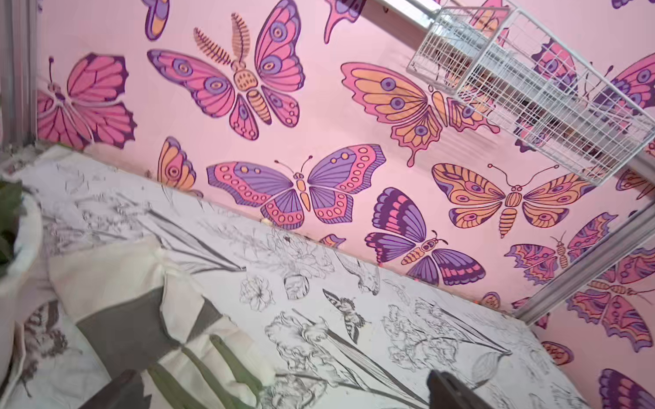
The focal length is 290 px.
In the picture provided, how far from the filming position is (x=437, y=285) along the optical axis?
2.501ft

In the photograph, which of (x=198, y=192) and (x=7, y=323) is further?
(x=198, y=192)

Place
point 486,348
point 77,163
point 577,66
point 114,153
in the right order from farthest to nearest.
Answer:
point 486,348 → point 577,66 → point 114,153 → point 77,163

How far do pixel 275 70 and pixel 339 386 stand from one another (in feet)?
1.422

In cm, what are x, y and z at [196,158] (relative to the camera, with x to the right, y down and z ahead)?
(-23.4, -7.7, 49.9)

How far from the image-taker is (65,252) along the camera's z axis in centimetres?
30.6

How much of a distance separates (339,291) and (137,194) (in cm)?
37.1

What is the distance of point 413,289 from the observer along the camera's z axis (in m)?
0.658

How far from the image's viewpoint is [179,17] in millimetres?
403

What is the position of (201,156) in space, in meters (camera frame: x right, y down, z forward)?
(-0.224, -0.079, 0.499)

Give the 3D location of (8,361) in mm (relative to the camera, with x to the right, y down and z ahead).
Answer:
(-256, 118, 197)

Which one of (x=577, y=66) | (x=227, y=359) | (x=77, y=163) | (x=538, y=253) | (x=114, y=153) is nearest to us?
(x=227, y=359)

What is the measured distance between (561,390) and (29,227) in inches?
35.13

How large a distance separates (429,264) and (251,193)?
44.8 cm

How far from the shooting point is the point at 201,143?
0.490m

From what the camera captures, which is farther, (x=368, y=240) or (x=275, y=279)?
(x=368, y=240)

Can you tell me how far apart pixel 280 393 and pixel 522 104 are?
1.824ft

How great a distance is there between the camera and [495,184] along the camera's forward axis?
25.40 inches

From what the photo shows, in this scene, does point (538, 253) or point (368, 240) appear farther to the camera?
point (538, 253)

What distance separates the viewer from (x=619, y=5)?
526 millimetres

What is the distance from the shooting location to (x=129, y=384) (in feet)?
0.256

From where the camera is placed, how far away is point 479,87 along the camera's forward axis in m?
0.491
